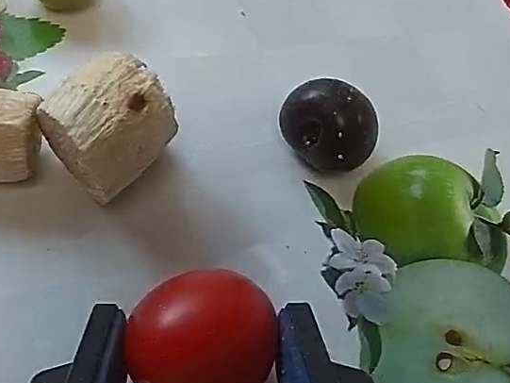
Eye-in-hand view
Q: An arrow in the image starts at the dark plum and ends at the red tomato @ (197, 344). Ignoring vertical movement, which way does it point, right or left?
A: left
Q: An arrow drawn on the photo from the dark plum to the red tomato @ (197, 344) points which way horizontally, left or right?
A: left
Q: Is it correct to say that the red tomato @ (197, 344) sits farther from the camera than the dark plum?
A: no
